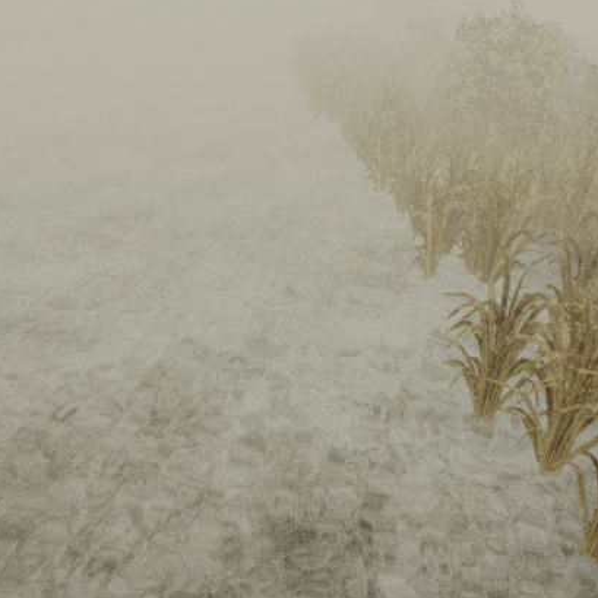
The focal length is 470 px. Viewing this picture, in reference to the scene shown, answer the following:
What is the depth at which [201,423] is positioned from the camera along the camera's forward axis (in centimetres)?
505

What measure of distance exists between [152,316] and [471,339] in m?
4.32

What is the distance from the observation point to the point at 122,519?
417 centimetres

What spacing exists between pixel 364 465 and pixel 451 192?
4565mm

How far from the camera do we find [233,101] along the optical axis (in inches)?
759

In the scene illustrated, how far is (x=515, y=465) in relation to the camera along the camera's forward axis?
480 cm

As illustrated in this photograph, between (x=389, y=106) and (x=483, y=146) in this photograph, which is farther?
(x=389, y=106)

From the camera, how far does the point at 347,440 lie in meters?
4.97

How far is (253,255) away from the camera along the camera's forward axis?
8.10m

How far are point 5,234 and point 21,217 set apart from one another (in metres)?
0.81

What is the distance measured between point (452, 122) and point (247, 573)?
12817 mm

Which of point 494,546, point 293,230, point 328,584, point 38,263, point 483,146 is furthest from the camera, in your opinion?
point 483,146

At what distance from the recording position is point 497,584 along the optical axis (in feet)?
12.9

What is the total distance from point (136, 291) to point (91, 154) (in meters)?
7.78

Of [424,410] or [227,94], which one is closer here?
[424,410]

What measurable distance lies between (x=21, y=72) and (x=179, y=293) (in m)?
28.6

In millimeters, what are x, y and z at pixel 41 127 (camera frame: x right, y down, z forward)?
(-8886, -5916, 15170)

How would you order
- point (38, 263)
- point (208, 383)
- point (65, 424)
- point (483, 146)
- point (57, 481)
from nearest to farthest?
point (57, 481), point (65, 424), point (208, 383), point (38, 263), point (483, 146)

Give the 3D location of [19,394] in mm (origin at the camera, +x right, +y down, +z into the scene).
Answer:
(-3165, 1056, 5269)

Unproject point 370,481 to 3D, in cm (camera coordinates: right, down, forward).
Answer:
(65, 168, 461)

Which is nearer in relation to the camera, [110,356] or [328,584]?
[328,584]

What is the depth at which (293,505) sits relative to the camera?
4364mm

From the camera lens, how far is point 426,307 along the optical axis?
6964 mm
